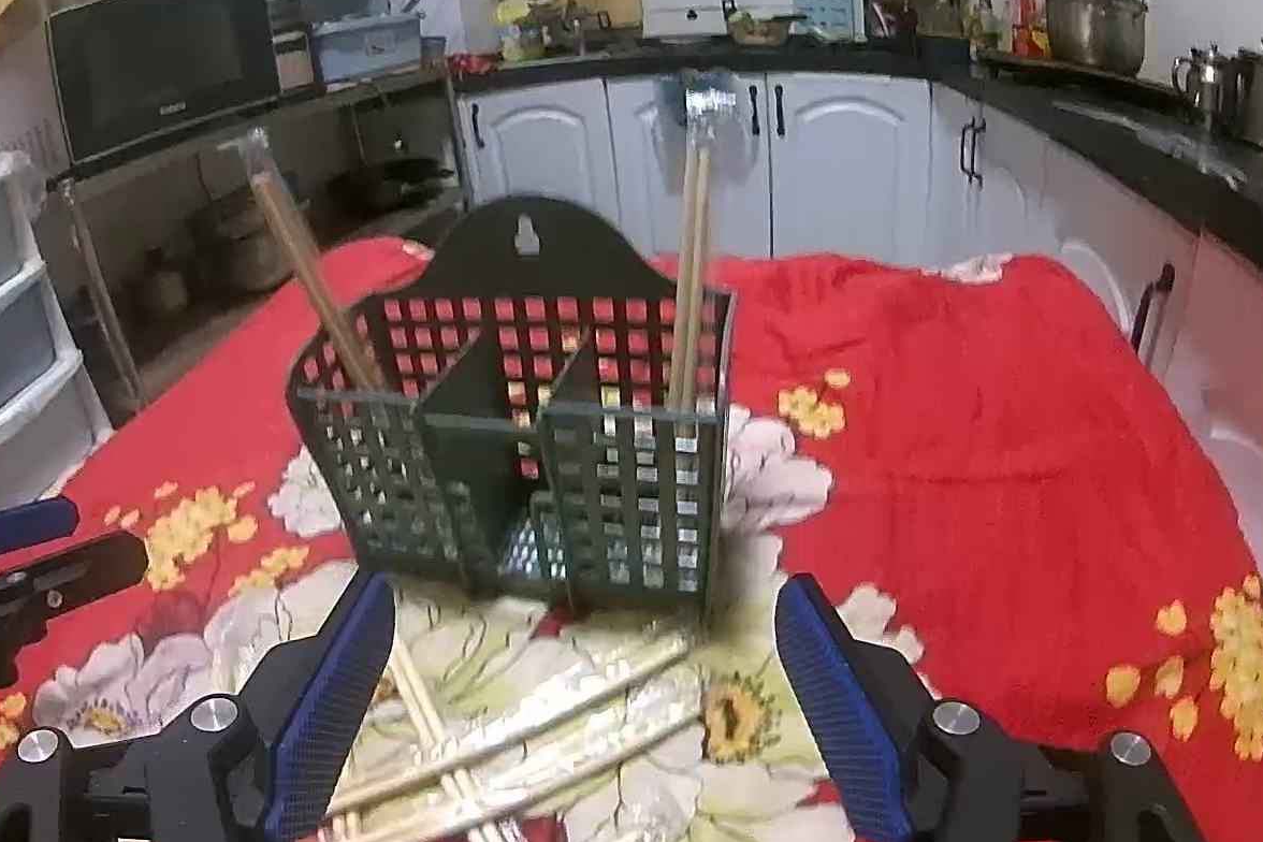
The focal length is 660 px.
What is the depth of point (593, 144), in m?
1.647
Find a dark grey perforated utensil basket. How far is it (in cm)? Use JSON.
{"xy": [599, 494], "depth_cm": 24.3}
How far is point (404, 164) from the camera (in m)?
1.697
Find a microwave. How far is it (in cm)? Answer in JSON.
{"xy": [104, 77], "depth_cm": 71.0}
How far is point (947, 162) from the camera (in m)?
1.209
